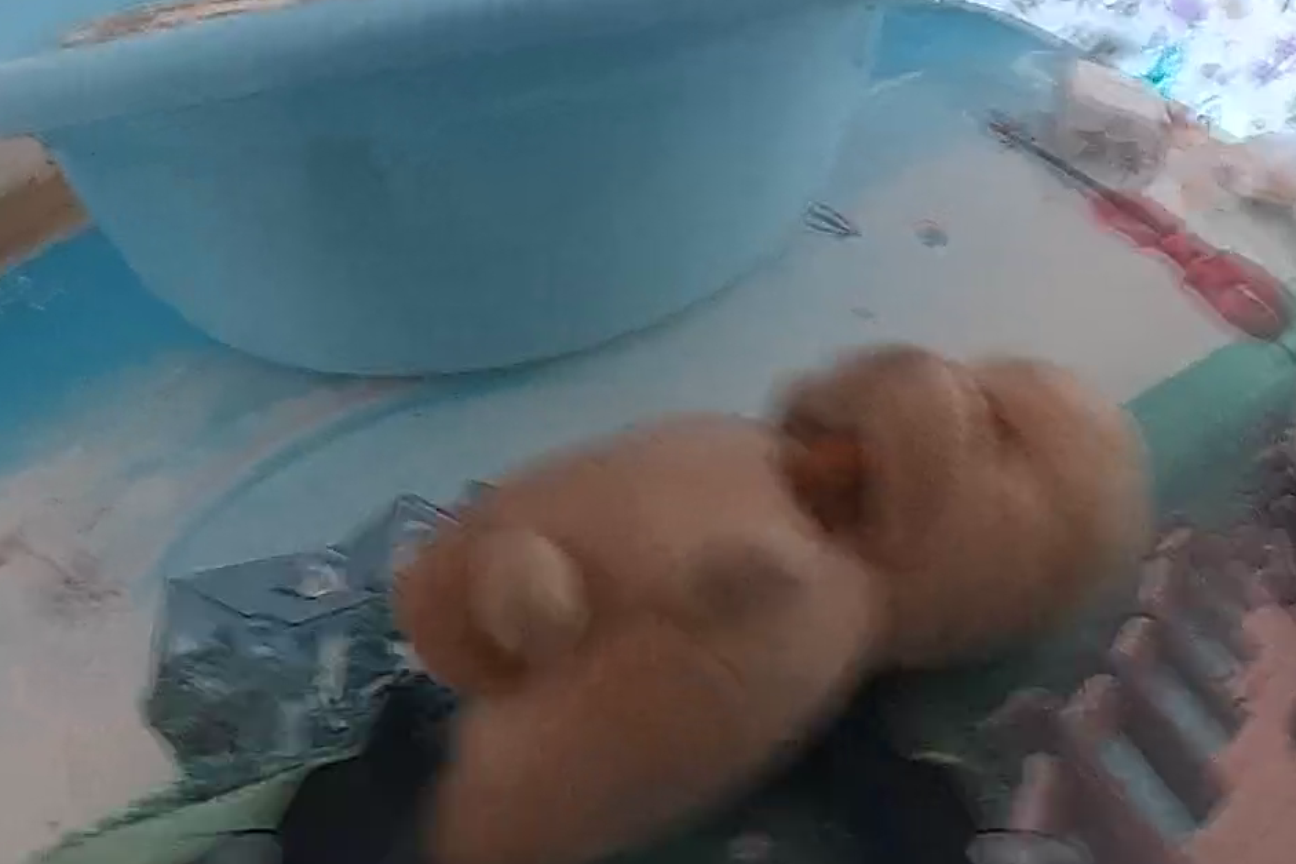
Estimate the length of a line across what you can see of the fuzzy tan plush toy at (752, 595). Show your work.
Physical span ~ 3.9 cm
Opposite edges: (661, 422), (819, 721)
Apparent span = sqrt((819 - 661)**2 + (721 - 422)**2) = 338 px
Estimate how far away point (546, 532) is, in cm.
8.8
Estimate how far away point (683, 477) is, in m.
0.091
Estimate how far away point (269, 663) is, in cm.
12.2
